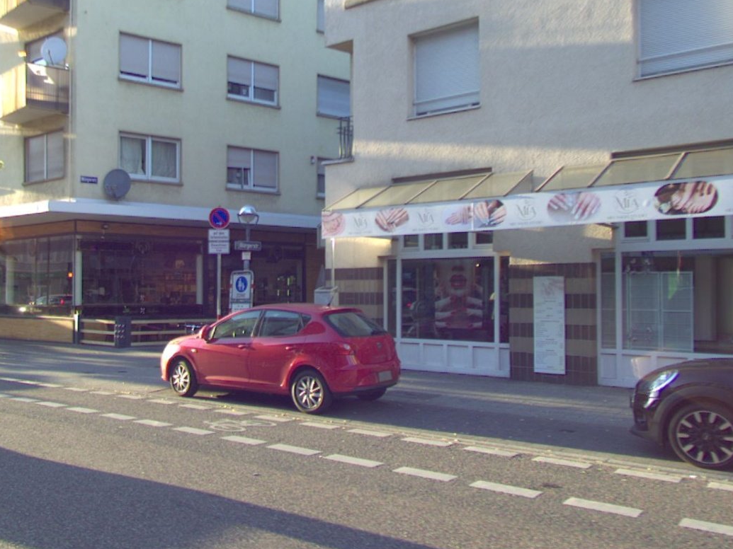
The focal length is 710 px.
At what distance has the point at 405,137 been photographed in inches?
559

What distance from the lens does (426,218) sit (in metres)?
12.4

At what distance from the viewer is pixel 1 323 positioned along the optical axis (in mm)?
21653

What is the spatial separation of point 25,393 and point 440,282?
8.02 m

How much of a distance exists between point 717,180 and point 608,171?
2109 millimetres

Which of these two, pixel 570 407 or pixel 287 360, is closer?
pixel 287 360

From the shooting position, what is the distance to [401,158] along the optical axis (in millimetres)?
14206

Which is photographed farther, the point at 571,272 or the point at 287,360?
the point at 571,272

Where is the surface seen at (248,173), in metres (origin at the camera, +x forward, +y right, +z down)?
(24.40, -4.09, -3.44)

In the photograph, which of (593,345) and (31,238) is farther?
(31,238)

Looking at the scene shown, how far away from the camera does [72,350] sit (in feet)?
59.8

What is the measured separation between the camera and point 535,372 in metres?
12.8

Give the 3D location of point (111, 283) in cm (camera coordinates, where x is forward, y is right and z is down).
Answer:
(2554, -959, 33)

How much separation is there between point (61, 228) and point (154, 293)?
283 inches

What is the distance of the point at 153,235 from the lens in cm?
2150

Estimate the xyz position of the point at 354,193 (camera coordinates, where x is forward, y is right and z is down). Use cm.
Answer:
(1464, -27, -162)

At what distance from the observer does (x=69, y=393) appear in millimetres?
10808

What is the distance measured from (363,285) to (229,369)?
4.96 metres

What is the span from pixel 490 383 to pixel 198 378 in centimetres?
507

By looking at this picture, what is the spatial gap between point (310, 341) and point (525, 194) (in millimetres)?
5391

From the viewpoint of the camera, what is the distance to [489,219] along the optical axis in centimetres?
1187

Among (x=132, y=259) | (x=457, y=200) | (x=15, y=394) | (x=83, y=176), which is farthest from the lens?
(x=132, y=259)

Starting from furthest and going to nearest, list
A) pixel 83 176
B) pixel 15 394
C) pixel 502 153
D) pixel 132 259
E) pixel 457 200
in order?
pixel 132 259, pixel 83 176, pixel 502 153, pixel 457 200, pixel 15 394
